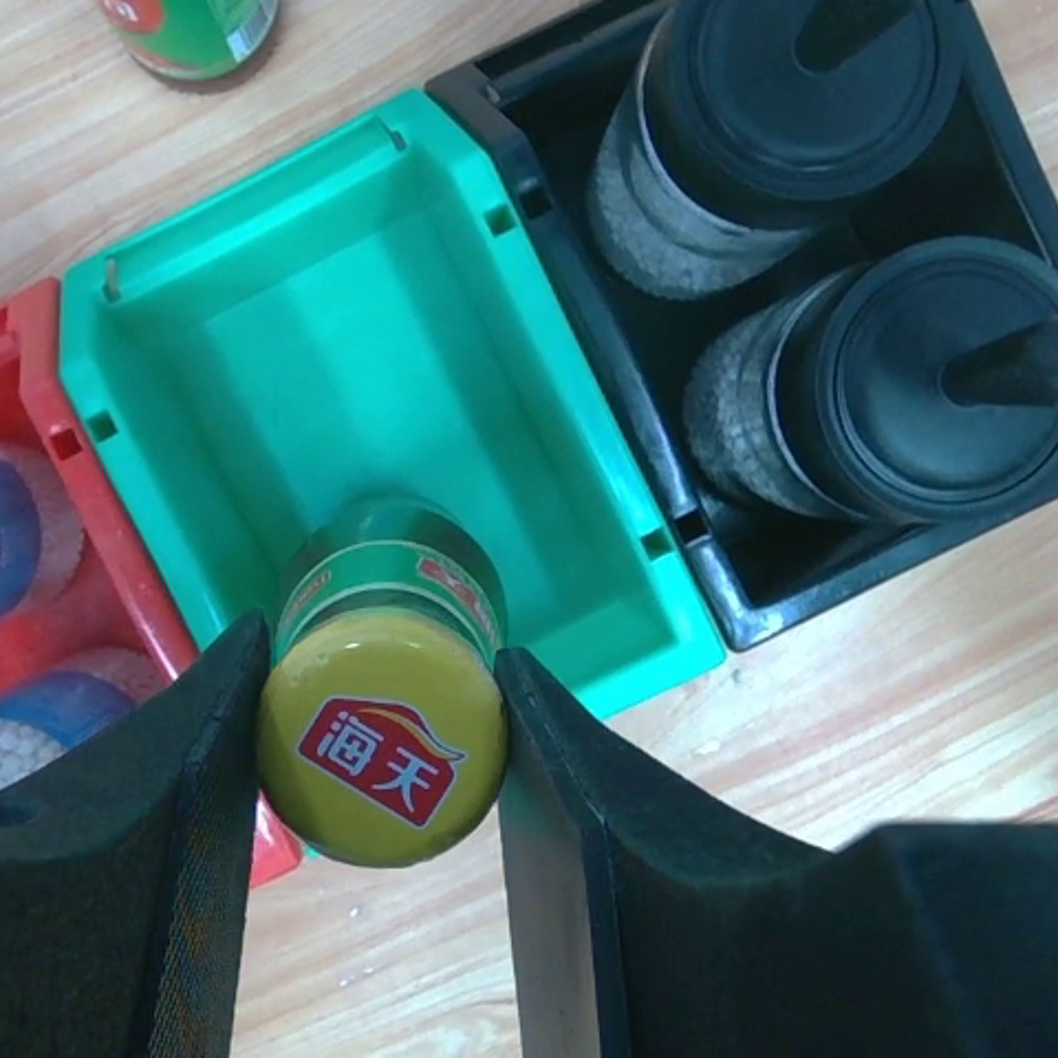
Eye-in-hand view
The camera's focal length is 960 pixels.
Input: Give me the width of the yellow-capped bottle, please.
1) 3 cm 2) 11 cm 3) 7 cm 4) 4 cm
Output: 1
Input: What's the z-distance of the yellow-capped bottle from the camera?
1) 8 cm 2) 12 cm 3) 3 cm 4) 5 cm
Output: 2
